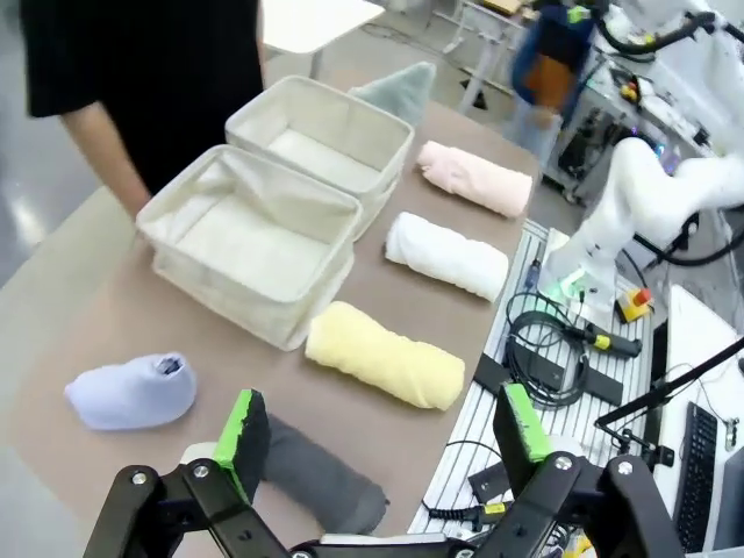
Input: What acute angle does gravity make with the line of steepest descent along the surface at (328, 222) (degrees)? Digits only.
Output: 2
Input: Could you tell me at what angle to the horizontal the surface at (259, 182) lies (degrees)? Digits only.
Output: 64
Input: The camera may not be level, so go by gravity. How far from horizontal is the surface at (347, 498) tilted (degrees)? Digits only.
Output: 7
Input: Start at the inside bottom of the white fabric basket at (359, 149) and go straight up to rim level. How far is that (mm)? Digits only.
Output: 128
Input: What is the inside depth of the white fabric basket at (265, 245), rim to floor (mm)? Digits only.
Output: 125
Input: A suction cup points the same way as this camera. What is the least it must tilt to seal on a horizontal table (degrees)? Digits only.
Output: 35
